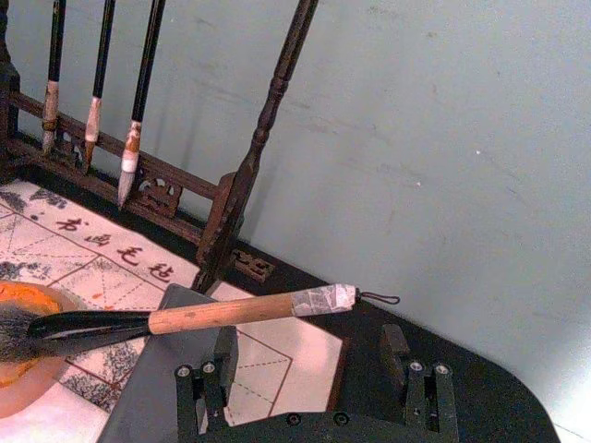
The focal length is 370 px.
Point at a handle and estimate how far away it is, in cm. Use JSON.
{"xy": [331, 299], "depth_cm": 18.9}
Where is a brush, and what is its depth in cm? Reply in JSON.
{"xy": [130, 157], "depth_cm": 30.5}
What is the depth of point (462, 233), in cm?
39.0
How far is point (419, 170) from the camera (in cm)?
38.0
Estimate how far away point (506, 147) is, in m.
0.349
